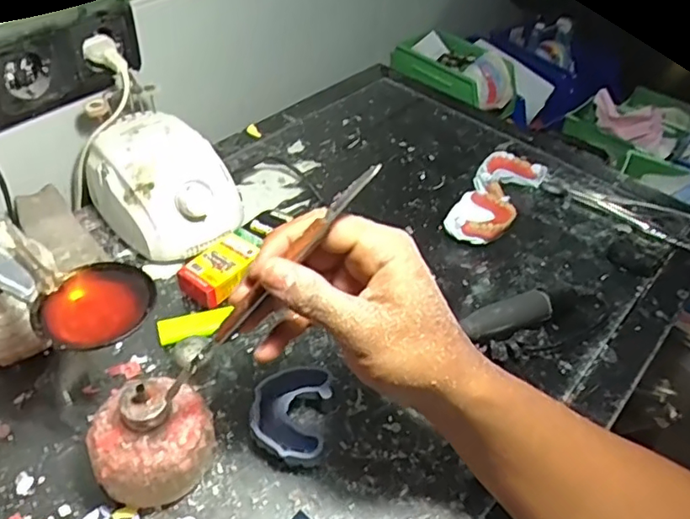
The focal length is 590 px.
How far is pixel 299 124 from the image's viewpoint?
2.296 ft

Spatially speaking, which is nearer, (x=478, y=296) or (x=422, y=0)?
(x=478, y=296)

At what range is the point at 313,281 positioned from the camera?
0.311 metres

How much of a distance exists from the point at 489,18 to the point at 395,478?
841 millimetres

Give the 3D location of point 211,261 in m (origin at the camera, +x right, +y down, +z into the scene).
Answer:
(-0.113, 0.002, 0.497)

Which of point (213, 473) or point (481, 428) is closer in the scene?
point (481, 428)

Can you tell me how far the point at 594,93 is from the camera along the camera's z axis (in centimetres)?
90.8

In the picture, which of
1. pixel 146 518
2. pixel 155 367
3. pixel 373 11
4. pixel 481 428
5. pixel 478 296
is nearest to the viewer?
pixel 481 428

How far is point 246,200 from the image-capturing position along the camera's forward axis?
1.941 ft

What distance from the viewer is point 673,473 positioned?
36.3 cm

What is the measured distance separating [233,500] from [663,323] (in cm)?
39.4

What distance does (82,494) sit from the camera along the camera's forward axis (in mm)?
379

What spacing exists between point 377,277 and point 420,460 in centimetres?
16.3

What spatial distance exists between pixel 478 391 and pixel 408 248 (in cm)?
8.7

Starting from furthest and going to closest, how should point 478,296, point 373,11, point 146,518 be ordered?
point 373,11
point 478,296
point 146,518

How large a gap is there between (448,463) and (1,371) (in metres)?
0.335

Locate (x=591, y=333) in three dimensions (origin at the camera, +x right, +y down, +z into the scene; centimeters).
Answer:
(21.2, 6.3, 50.2)

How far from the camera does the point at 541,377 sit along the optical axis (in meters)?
0.466

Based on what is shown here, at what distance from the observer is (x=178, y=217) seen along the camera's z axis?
0.505 meters

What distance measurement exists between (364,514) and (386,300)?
162mm

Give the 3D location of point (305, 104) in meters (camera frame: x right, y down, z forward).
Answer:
(-0.050, -0.193, 0.731)

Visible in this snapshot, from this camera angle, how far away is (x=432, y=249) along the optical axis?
0.564m

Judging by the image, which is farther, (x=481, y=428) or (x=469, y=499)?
(x=469, y=499)
